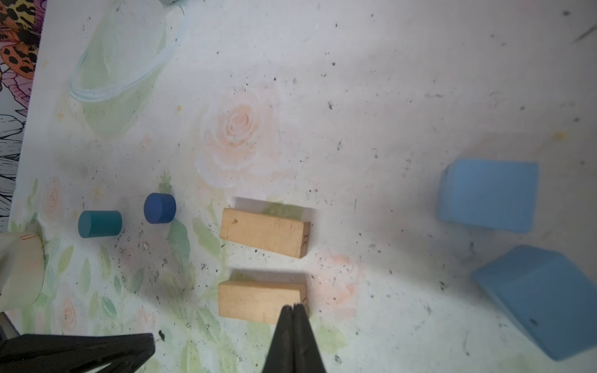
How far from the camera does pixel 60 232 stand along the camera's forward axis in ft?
1.079

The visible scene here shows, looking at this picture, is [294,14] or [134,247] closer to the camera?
[294,14]

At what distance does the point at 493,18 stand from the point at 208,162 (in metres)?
0.228

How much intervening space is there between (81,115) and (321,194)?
0.401 meters

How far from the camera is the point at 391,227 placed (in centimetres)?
13.8

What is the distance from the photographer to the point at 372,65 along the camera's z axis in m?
0.150

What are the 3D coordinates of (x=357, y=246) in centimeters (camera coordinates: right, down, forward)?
(4.5, 3.2, 14.6)

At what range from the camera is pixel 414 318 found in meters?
0.130

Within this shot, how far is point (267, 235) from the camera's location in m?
0.159

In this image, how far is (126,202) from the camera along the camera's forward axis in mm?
260

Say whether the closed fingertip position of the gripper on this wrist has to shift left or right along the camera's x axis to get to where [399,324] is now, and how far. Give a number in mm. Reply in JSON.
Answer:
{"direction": "right", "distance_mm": 69}

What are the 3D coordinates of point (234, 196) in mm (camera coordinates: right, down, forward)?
(-53, -1, 192)

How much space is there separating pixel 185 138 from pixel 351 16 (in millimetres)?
186

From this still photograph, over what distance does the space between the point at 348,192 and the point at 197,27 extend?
235 mm

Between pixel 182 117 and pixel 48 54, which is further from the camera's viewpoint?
pixel 48 54

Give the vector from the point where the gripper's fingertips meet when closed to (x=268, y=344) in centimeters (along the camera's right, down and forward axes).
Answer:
(-1.8, 6.1, 7.6)

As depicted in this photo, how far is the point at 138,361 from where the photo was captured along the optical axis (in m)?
0.161

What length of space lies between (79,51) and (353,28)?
0.440 meters

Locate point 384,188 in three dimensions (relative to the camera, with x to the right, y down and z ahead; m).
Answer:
(0.062, -0.006, 0.141)

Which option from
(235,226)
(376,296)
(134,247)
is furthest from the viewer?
(134,247)

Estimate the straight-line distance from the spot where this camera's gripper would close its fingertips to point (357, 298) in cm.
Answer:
6.9

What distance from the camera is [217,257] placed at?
196mm

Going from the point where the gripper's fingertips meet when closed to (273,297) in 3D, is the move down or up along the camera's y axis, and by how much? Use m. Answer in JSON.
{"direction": "down", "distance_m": 0.018}

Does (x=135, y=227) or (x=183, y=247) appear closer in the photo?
(x=183, y=247)

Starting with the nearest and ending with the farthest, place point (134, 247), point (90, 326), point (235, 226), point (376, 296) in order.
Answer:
point (376, 296), point (235, 226), point (134, 247), point (90, 326)

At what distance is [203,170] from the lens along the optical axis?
21.1 centimetres

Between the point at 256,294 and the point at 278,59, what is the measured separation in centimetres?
18.4
